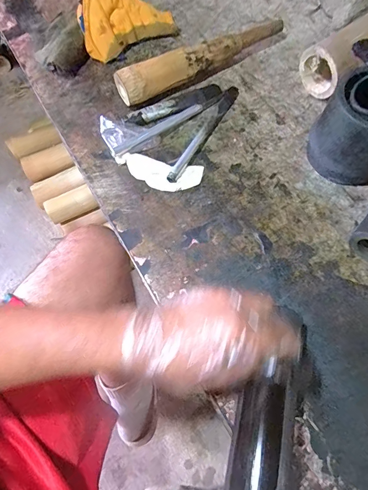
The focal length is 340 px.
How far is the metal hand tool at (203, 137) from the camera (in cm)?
47.2
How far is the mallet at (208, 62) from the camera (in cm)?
50.8
